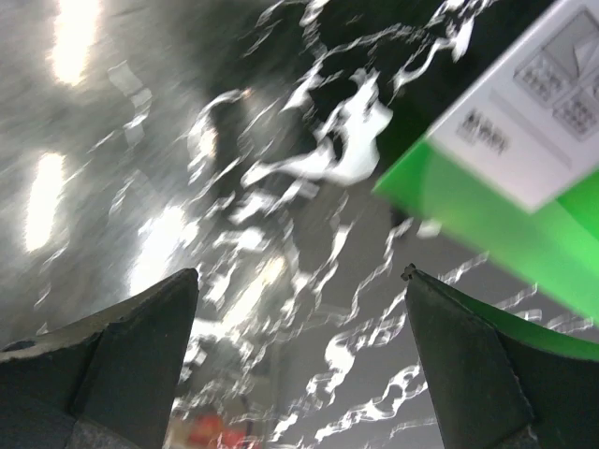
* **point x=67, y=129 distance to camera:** 13.1 cm
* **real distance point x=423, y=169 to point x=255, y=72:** 6.1 cm
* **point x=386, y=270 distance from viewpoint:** 16.9 cm
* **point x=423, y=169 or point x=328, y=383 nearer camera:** point x=423, y=169
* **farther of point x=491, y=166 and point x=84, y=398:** point x=491, y=166
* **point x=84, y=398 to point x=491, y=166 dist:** 12.3 cm
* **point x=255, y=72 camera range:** 11.4 cm
